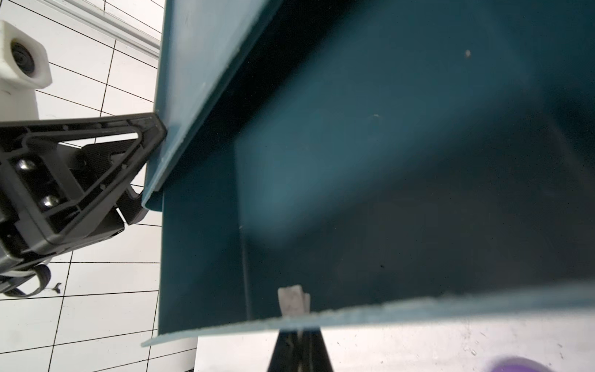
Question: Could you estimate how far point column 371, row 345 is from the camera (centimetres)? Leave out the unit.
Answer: 25.4

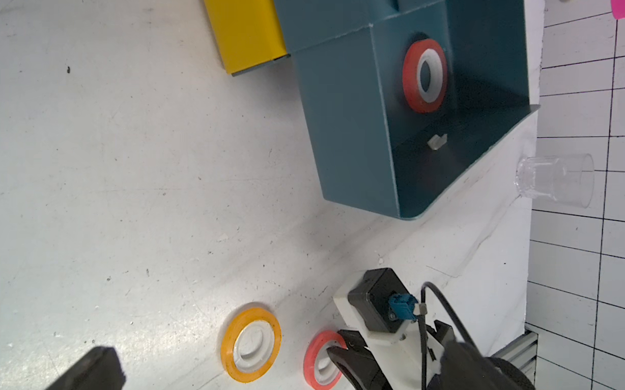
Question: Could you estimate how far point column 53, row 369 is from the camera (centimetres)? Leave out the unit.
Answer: 19.6

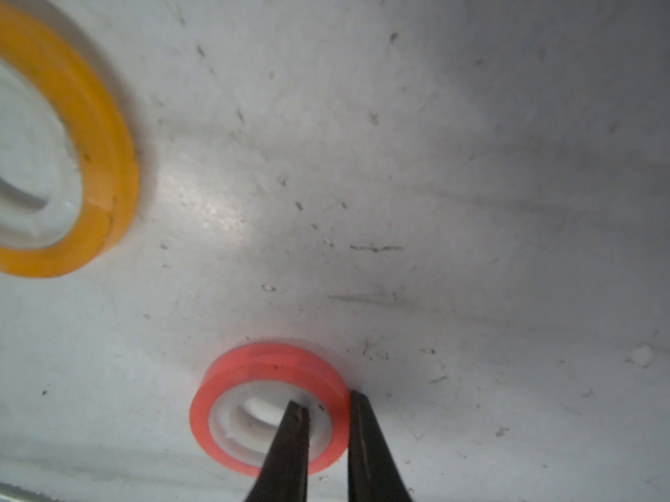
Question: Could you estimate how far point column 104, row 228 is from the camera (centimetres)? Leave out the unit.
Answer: 6.4

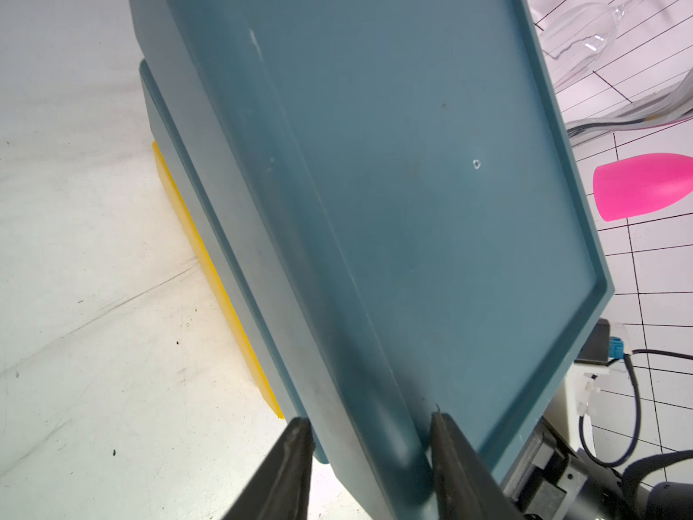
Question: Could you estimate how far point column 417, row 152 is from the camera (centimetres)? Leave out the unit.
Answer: 10.4

